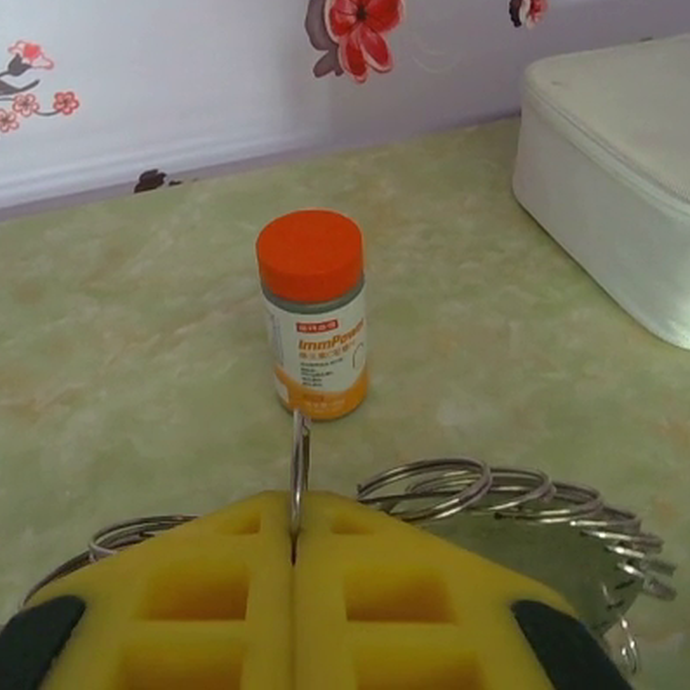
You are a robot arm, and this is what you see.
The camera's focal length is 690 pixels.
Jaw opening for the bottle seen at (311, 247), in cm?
4.8

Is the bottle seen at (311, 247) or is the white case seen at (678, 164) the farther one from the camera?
white case

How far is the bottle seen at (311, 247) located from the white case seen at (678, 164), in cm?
22.2

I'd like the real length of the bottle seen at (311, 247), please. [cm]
11.4

